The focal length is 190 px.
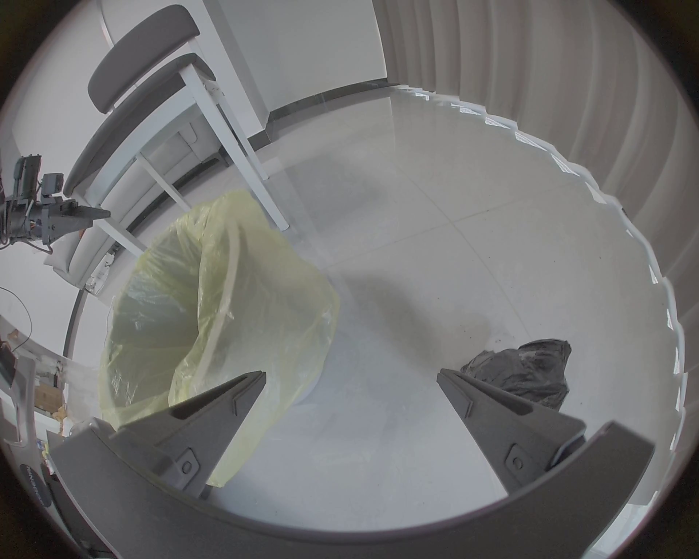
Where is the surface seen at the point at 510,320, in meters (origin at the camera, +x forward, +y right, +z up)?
(0.249, 0.268, -0.067)

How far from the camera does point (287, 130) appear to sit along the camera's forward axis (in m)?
1.021

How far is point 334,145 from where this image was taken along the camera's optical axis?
0.689 m

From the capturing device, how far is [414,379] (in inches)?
9.86

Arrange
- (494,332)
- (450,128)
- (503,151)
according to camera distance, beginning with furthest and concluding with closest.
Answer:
(450,128), (503,151), (494,332)

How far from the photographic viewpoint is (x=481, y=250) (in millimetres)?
320

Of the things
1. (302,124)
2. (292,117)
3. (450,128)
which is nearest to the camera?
(450,128)

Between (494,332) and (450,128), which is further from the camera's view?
(450,128)

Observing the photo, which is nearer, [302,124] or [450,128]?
[450,128]

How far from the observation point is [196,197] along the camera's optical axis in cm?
86.5

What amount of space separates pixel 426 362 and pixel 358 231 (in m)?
0.294

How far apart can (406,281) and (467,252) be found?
0.139m

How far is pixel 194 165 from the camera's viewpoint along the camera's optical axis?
83.3 centimetres

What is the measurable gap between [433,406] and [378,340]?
13.1cm

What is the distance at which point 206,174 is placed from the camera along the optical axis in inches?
41.50

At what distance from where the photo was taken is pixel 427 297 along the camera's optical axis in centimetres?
30.5

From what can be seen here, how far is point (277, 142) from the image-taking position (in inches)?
35.97

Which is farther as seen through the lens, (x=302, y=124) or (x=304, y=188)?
(x=302, y=124)

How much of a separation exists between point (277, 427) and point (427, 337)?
290 millimetres

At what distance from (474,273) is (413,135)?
2.079ft

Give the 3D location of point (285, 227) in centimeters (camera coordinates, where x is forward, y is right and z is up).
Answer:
(47.0, -16.8, 13.9)

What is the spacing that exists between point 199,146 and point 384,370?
1.345 metres

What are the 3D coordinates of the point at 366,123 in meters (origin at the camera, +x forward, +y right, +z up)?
(0.763, 0.081, 0.775)
